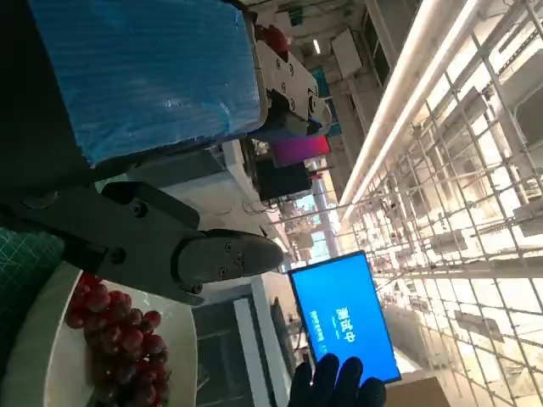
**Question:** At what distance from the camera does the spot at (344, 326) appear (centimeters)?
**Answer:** approximately 140.6 cm

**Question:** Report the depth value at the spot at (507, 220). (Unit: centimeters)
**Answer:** approximately 317.4 cm

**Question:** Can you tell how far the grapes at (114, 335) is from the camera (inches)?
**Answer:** approximately 11.6 in

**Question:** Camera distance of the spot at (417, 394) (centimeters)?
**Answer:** approximately 213.9 cm

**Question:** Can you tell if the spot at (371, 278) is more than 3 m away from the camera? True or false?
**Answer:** false

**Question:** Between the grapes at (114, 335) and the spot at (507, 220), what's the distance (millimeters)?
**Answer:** approximately 3766 mm

